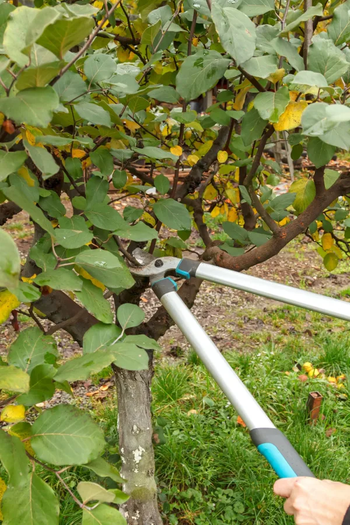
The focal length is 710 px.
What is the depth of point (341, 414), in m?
2.204
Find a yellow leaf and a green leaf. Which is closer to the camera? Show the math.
Yellow leaf: at (291, 116), depth ≈ 110.4 cm
Green leaf: at (66, 436), depth ≈ 94.6 cm
Depths: 94.6 < 110.4
Closer to the camera: green leaf
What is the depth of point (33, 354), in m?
1.044
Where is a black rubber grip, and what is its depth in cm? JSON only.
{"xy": [279, 452], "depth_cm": 110.5}
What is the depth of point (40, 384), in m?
0.968
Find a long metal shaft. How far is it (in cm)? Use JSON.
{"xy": [216, 363], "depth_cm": 117.9}
